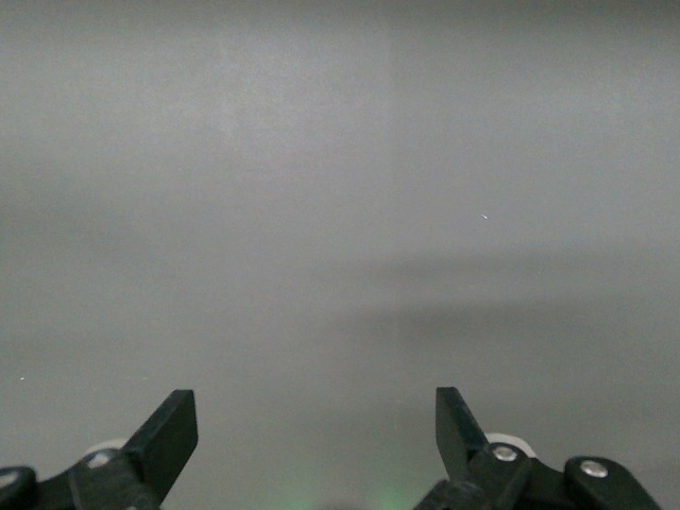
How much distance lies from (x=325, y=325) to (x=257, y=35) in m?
0.393

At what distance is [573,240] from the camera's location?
565mm

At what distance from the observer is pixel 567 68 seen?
1.693ft

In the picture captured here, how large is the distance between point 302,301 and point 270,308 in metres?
0.047

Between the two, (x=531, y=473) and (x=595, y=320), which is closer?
(x=531, y=473)

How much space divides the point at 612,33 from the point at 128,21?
0.603m

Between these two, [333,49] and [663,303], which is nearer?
[333,49]

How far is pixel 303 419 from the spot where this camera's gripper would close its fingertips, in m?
0.502

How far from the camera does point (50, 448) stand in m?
0.645

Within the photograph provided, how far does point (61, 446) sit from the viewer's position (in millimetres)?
644

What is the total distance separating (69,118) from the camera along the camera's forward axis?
21.06 inches

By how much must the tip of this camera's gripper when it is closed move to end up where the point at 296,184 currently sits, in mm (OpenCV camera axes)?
(-52, -163, 387)

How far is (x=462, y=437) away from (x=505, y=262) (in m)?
0.497

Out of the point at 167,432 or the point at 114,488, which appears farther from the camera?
the point at 167,432

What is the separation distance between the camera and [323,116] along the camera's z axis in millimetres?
531

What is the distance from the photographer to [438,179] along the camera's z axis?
0.548 metres

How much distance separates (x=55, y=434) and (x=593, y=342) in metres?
0.831

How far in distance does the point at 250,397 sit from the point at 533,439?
44.3 centimetres

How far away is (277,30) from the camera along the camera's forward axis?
50.9 centimetres

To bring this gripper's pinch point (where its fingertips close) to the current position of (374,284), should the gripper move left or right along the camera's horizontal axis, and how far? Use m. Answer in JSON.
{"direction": "right", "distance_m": 0.054}

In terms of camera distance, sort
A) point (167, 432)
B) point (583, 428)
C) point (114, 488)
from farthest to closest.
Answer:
point (583, 428) → point (167, 432) → point (114, 488)

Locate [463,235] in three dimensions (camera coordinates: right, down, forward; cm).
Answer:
(16.5, -3.3, 56.5)

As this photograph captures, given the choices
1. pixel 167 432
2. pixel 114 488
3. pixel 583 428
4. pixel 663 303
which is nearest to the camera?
pixel 114 488

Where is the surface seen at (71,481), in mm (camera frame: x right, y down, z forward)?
(-65, 53, 98)

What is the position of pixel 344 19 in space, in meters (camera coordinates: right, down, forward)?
(0.002, -0.297, 0.506)

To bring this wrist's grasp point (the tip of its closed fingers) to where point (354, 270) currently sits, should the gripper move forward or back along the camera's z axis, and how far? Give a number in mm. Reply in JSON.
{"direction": "forward", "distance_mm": 413}

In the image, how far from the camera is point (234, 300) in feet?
1.930
